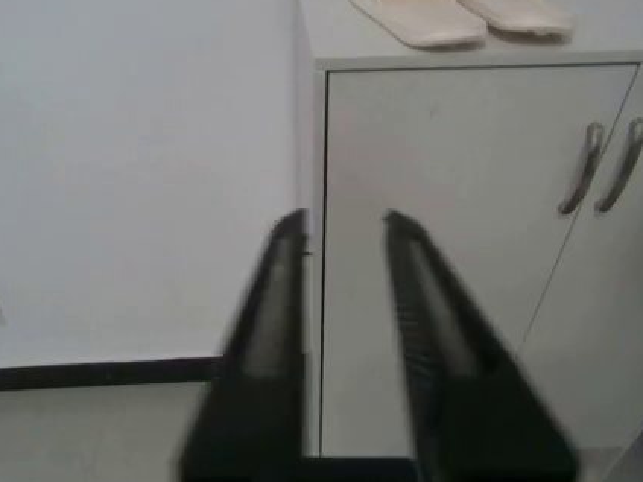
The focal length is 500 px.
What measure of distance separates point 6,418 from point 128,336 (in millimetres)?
324

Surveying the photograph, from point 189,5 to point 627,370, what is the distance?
2.690 ft

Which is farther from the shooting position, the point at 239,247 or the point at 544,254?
the point at 239,247

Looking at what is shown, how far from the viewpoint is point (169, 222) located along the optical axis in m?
0.843

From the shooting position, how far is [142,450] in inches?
38.88

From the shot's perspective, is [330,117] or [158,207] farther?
[158,207]

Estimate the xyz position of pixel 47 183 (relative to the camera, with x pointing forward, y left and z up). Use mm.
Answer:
(772, 439, 93)

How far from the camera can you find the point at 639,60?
442 mm

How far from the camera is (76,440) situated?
3.255 feet

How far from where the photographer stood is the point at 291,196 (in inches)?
31.83

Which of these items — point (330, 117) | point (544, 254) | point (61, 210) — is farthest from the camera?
point (61, 210)

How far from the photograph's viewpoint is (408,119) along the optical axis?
443 millimetres

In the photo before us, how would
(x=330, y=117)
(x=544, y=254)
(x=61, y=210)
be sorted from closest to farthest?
(x=330, y=117) → (x=544, y=254) → (x=61, y=210)

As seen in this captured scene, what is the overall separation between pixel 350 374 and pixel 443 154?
1.144ft

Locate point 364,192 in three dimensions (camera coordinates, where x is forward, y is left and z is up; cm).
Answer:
(48.4, -4.0, 4.7)

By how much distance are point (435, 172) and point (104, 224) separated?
0.596m

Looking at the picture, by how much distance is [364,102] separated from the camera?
426 millimetres

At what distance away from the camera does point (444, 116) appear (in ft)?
1.468

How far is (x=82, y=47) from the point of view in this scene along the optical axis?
665 millimetres

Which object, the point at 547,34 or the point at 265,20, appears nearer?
the point at 547,34

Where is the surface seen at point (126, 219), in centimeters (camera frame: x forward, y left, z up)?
(83.0, 33.3, 3.6)

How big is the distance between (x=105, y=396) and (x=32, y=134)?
0.601 m

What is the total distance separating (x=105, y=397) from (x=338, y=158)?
876 mm
